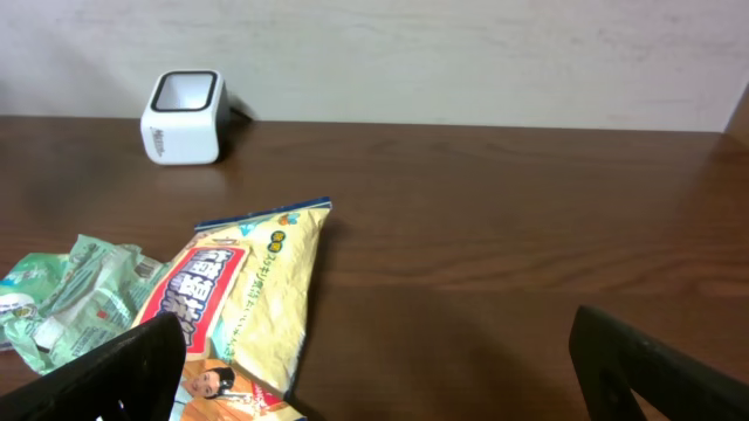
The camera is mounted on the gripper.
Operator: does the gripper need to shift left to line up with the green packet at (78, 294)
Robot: yes
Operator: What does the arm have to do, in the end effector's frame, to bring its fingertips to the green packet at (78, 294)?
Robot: left 19.2 cm, down 8.2 cm and forward 12.7 cm
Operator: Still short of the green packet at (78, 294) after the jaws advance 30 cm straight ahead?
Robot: no
